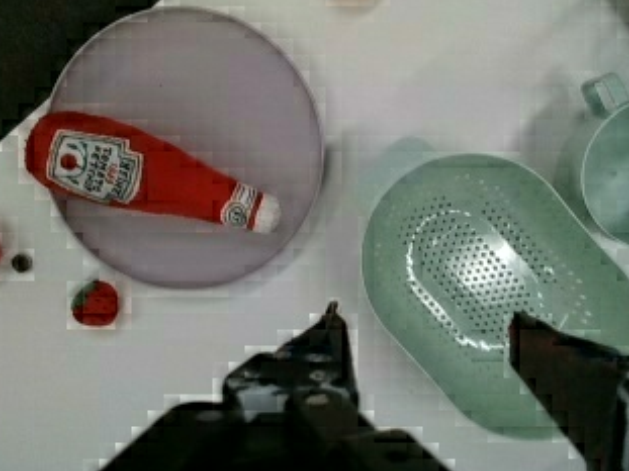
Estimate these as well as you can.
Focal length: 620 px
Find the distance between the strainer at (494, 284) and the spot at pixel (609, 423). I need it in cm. 44.8 centimeters
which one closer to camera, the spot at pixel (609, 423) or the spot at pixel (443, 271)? The spot at pixel (609, 423)
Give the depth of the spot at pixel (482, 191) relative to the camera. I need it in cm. 54.6 centimeters
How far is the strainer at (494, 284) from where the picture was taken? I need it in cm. 56.3 centimeters
